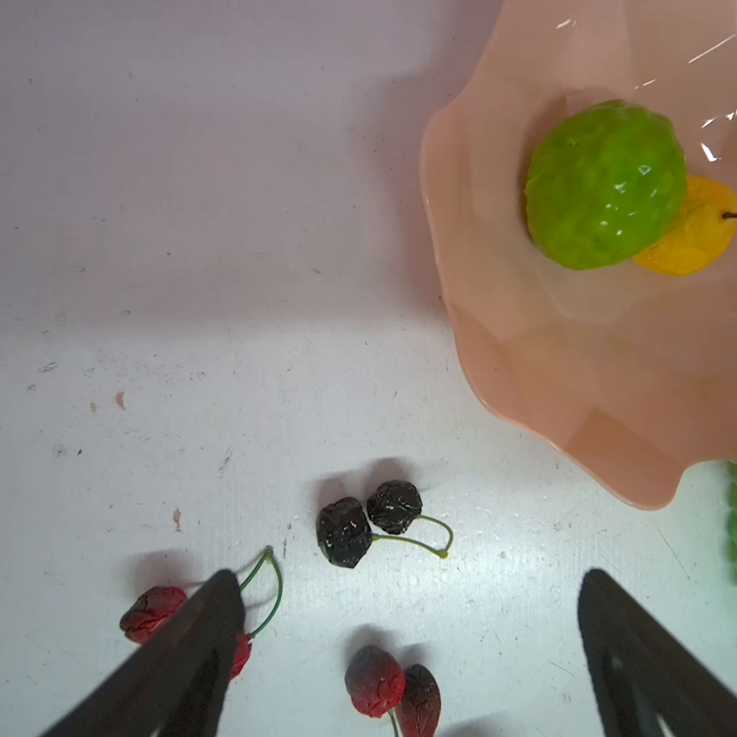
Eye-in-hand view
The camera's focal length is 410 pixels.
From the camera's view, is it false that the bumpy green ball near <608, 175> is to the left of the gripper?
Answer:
Yes
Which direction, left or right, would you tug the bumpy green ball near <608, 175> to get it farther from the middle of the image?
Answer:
Right
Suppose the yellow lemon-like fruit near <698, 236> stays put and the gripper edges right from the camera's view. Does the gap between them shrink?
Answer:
Yes
